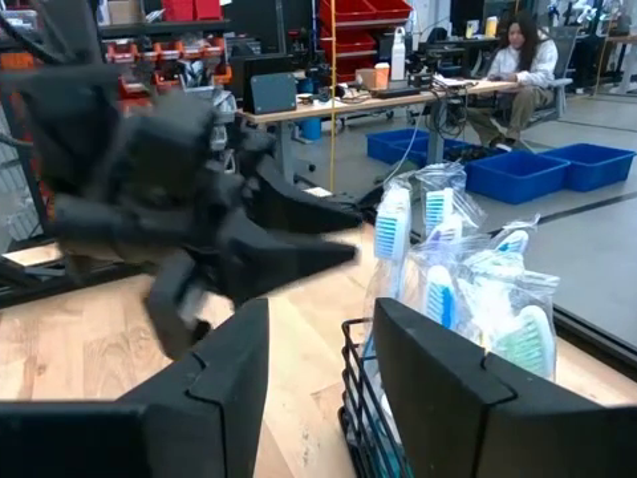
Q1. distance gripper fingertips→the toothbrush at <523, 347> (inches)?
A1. Roughly 3.0 inches.

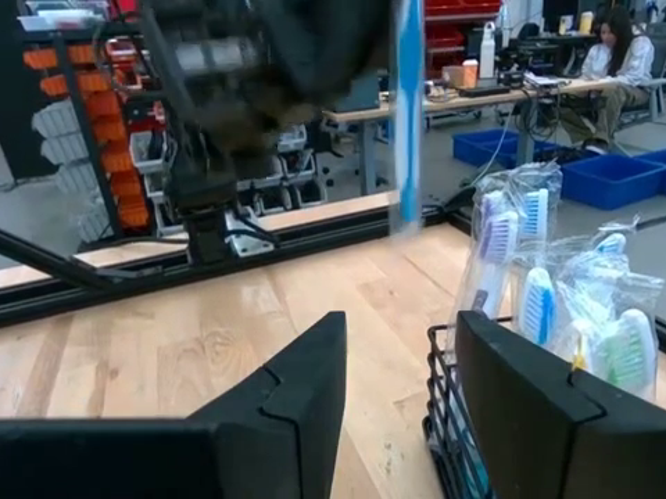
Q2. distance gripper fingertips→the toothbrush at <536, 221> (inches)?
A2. Roughly 7.2 inches.

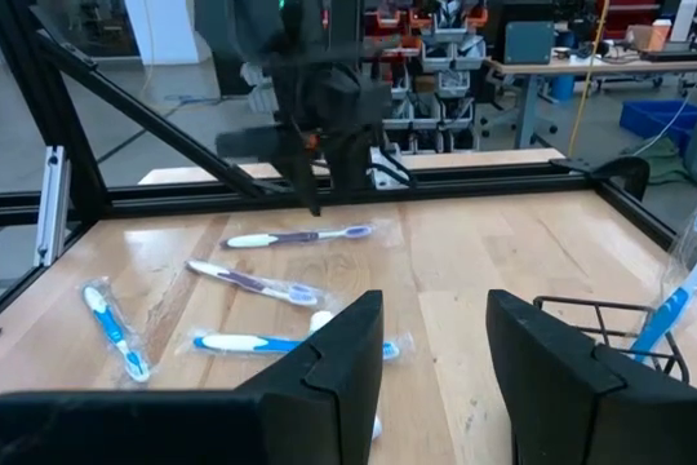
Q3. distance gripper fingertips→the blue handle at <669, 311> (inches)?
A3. Roughly 6.9 inches.

